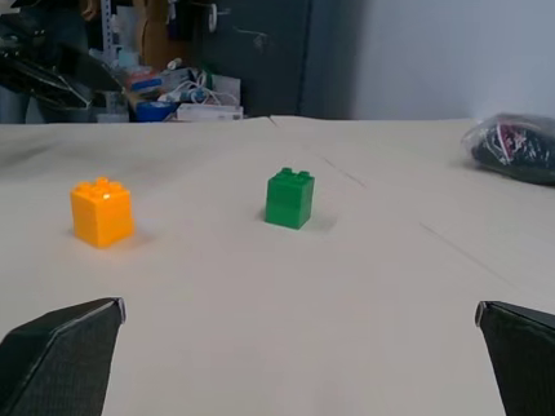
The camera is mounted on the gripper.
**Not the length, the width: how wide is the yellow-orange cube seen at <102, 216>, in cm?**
4.1

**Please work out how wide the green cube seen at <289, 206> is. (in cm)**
3.7

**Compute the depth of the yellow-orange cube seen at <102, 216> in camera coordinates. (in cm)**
34.9

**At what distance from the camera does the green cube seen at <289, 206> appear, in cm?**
41.6

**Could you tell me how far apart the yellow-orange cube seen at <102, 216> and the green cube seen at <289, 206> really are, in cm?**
14.8

